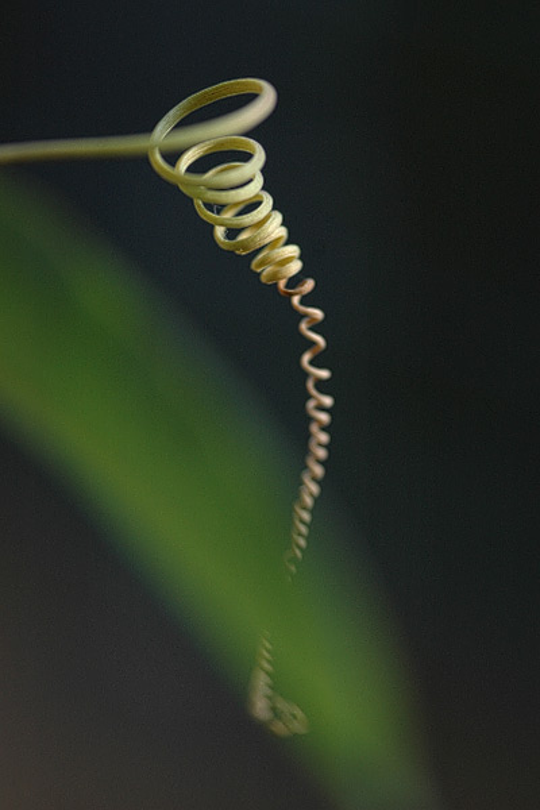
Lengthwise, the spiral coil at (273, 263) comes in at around six centimetres.
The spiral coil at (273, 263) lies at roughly twelve centimetres from the camera.
